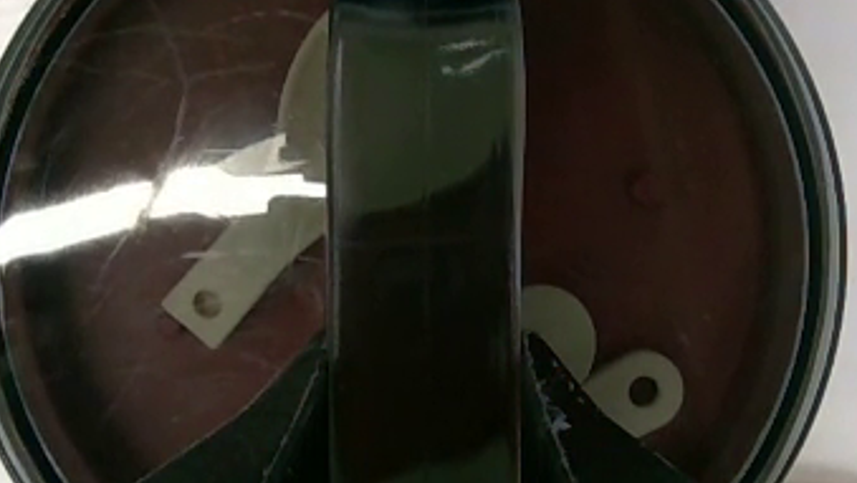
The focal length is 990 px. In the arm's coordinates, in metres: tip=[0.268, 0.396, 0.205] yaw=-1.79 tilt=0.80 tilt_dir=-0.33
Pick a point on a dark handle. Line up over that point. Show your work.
Dark handle: at (425, 183)
Where the gripper would land: (425, 347)
Offset right in the image ~ -0.004 m
Offset up in the image ~ 0.027 m
Image right, in the arm's axes = (cos(yaw), sin(yaw)) = (cos(-1.79), sin(-1.79)) = (-0.217, -0.976)
Image up, in the arm's axes = (-sin(yaw), cos(yaw)) = (0.976, -0.217)
Move = offset right * image right + offset up * image up = -0.004 * (-0.217, -0.976) + 0.027 * (0.976, -0.217) = (0.027, -0.002) m
Goal = tip + move = (0.268, 0.396) + (0.027, -0.002) = (0.295, 0.394) m
Distance to move = sqrt(0.027**2 + (-0.002)**2) = 0.027 m
Lined up before moving (within 0.02 m)? 0.027 >= 0.02, so no
